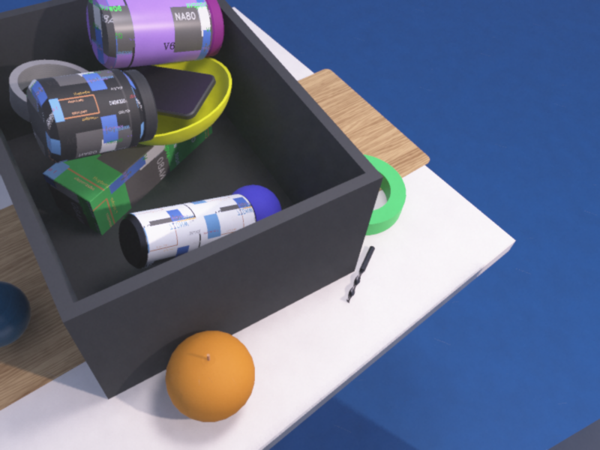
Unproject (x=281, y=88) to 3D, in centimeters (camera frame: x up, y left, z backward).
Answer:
(14.8, 2.0, -60.5)

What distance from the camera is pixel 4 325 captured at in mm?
531

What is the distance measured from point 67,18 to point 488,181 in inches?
51.38

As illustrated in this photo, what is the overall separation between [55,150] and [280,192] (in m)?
0.288

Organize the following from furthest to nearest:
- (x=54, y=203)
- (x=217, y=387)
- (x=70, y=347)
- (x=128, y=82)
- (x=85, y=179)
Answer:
(x=54, y=203)
(x=85, y=179)
(x=70, y=347)
(x=128, y=82)
(x=217, y=387)

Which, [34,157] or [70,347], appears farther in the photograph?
[34,157]

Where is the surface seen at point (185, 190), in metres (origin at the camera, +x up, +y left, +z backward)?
(0.044, 0.145, -0.707)

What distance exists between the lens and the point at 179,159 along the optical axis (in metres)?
0.727

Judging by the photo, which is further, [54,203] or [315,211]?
[54,203]

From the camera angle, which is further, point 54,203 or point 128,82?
point 54,203

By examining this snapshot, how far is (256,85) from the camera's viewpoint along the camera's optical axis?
661 mm

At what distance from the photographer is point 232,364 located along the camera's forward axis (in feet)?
1.654

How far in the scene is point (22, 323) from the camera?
547 mm

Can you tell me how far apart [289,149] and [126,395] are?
1.044ft

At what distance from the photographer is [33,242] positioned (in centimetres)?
45.0

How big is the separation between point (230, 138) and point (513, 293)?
96.9 cm

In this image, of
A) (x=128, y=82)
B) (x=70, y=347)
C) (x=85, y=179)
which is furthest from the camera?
(x=85, y=179)

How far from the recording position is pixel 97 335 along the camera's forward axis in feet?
1.480

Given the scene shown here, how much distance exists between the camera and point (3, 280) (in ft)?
2.015

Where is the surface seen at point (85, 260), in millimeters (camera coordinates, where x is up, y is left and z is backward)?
(-41, 244, -635)

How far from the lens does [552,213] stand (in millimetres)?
1599

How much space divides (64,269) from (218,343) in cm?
22.8

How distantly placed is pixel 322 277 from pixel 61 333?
281mm
